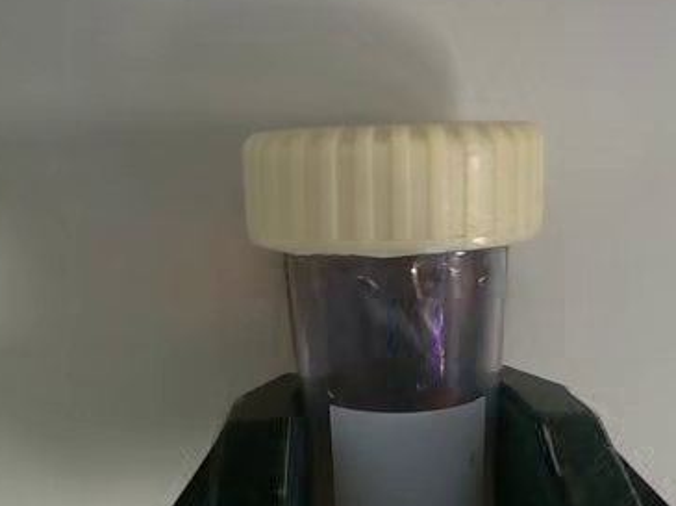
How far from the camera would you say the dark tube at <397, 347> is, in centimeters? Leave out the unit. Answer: 7.8
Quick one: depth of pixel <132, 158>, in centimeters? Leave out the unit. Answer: 10.0
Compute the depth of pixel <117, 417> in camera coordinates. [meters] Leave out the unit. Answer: 0.104
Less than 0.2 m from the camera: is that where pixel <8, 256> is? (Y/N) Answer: Y
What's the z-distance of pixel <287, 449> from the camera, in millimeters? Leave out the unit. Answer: 73
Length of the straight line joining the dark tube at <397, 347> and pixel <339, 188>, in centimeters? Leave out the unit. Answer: 1.8
